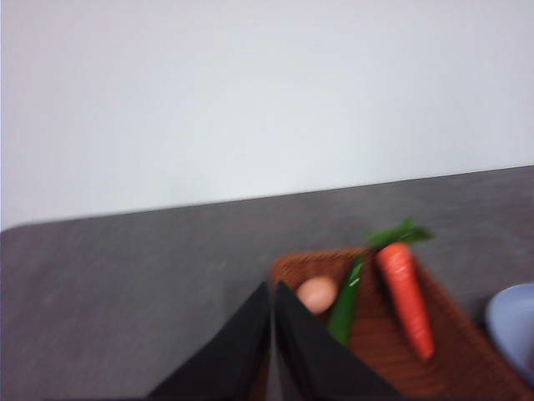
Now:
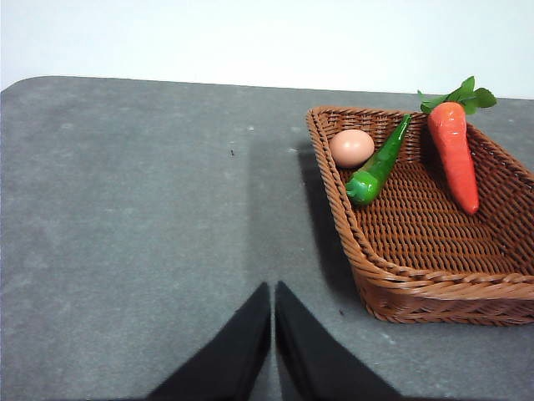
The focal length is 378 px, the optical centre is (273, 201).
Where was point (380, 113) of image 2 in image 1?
[335, 255]
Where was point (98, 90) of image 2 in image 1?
[69, 238]
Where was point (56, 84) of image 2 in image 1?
[27, 237]
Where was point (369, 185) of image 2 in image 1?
hidden
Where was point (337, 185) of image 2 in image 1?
hidden
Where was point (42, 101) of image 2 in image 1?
[17, 266]
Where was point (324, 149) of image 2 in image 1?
hidden
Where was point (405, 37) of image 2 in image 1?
[350, 142]
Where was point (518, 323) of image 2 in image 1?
out of view
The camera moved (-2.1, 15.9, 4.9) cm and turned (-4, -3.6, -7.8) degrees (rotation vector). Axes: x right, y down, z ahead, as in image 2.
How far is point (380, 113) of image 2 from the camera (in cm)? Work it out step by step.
Match in image 1: (335, 255)
Lens distortion: small
Corrected for the turn = (335, 255) rotated by (4, 3.6, 7.8) degrees = (353, 238)
Disparity in y = 238 - 113 = 125 px
Pixels from centre = 238 - 201 = 37 px
Depth = (focal length · move down - pixels from centre · move ahead) / disparity = (378 · 15.9 - 37 · 4.9) / 125 = (6010.2 - 181.3) / 125 = 5828.9 / 125 = 46.6 cm
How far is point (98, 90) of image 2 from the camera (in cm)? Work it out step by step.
Match in image 1: (69, 238)
Lens distortion: small
Corrected for the turn = (69, 238) rotated by (4, 3.6, 7.8) degrees = (98, 185)
Disparity in y = 185 - 90 = 95 px
Pixels from centre = 185 - 201 = -16 px
Depth = (focal length · move down - pixels from centre · move ahead) / disparity = (378 · 15.9 - (-16) · 4.9) / 95 = (6010.2 - (-78.4)) / 95 = 6088.6 / 95 = 64.1 cm
